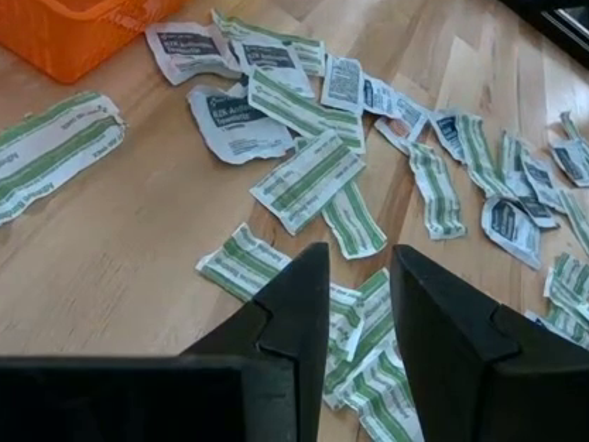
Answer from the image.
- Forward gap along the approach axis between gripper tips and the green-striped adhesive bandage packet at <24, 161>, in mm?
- Approx. 98 mm.
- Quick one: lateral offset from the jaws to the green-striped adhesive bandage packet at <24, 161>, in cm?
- 14.1 cm to the left.
